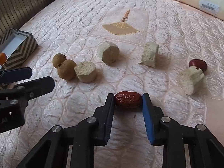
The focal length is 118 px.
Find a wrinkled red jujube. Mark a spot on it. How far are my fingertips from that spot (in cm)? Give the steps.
Where the fingertips would meet: at (126, 100), depth ≈ 12.9 cm
Wrinkled red jujube: at (128, 100), depth ≈ 11.6 cm
Forward = object depth - fingertip depth = 11.6 - 12.9 = -1.3 cm
Right of the fingertips ≈ 0.2 cm
Down from the fingertips ≈ -0.4 cm
Straight-line distance = √(forward² + right² + down²) = √((-1.3)² + 0.2² + (-0.4)²) = 1.4 cm
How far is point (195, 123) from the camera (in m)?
0.104
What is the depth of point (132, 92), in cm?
12.2
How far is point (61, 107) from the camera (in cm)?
12.6
